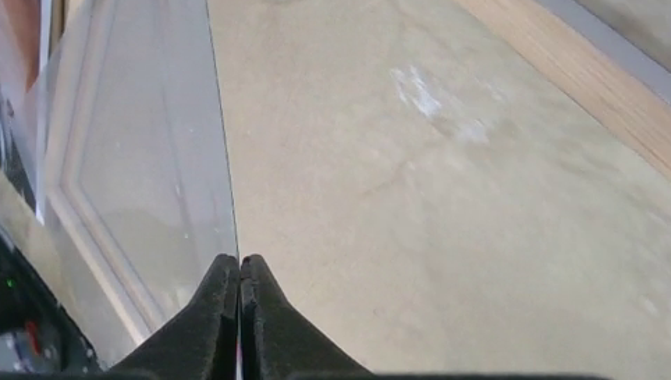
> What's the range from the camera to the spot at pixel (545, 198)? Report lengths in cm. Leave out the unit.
21
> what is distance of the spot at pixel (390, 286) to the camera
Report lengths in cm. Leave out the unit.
27
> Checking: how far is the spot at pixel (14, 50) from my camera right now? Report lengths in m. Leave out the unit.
0.47
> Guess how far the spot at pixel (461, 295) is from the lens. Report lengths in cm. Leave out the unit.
24
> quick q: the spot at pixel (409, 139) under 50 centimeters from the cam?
yep
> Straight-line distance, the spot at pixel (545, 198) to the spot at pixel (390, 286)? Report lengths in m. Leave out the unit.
0.08
